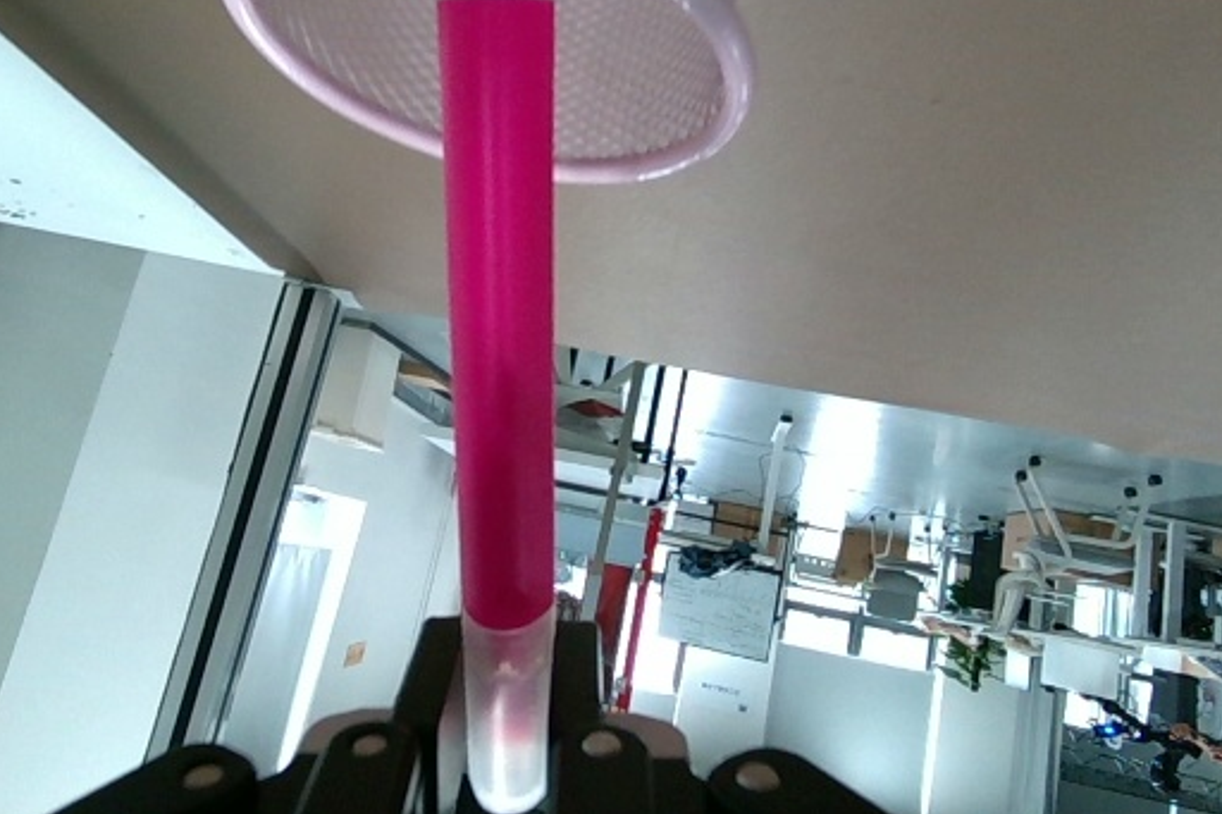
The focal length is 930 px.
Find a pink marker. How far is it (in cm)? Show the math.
Position in the image: (502, 359)
Edges: (454, 404), (554, 404)
Size in pixels = 554 - 454 = 100 px
Actual size ~ 1.4 cm
Depth = focal length * actual size / size in pixels = 930 * 1.4 / 100 = 13.0 cm
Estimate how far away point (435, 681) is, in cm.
13.7
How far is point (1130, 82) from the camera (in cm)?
27.8
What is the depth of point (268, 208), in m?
0.60
